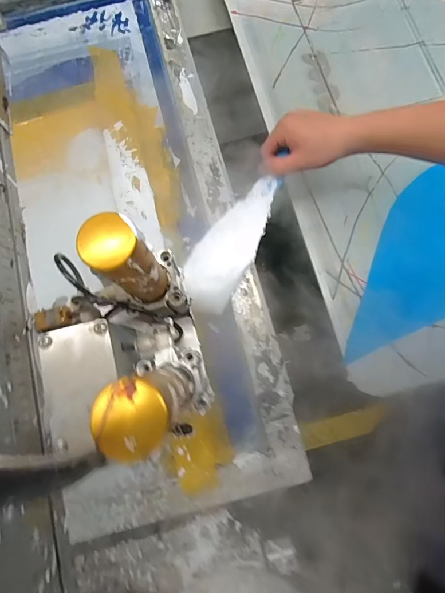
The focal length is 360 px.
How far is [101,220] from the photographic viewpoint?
0.556 feet

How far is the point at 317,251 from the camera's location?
540 mm

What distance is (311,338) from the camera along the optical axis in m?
0.70

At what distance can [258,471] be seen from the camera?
45.6 centimetres

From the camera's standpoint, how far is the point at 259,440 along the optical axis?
0.49 meters

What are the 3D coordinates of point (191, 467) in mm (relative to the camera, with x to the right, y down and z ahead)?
(-38, 206, 448)

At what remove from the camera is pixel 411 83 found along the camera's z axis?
58.7 cm

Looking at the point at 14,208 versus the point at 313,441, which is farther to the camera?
the point at 313,441

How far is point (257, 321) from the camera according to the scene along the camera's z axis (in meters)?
0.48

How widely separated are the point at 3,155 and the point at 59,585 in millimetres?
377

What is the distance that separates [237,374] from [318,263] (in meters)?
0.20

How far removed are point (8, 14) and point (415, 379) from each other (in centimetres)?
89.6

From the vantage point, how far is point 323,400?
2.185 ft

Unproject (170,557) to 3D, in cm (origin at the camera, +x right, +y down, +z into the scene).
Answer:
(-6.0, 29.8, 43.1)

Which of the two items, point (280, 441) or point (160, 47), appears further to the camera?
point (160, 47)

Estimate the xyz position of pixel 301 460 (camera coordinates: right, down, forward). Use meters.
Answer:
(0.095, 0.199, 0.458)

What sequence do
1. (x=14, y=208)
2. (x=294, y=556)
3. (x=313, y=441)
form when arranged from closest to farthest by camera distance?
(x=14, y=208) < (x=294, y=556) < (x=313, y=441)

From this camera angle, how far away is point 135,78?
573 millimetres

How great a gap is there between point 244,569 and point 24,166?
61.8 centimetres

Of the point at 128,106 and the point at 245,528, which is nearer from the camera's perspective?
the point at 245,528

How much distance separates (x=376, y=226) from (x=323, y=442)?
1.232ft

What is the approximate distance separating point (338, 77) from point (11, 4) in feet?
1.92

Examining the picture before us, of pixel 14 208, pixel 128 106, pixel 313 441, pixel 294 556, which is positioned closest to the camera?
pixel 14 208
